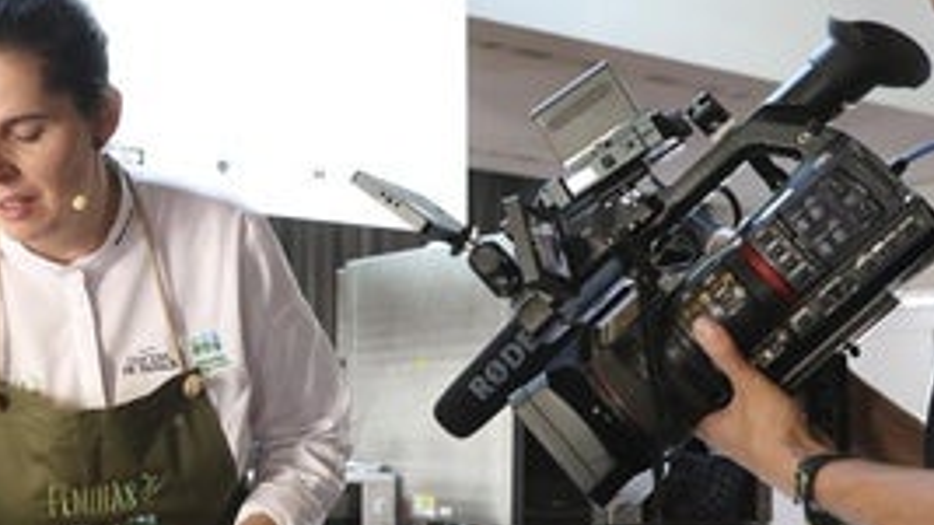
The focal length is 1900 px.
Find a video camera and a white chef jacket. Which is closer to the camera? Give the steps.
Video camera: pixel (683, 253), depth ~ 140.5 cm
White chef jacket: pixel (68, 365), depth ~ 191.8 cm
Comparison: 140.5 < 191.8
Closer to the camera: video camera
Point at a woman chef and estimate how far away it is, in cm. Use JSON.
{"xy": [61, 435], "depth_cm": 183.1}
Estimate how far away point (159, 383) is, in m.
1.92
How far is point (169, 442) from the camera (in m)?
1.89
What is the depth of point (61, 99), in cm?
176.8
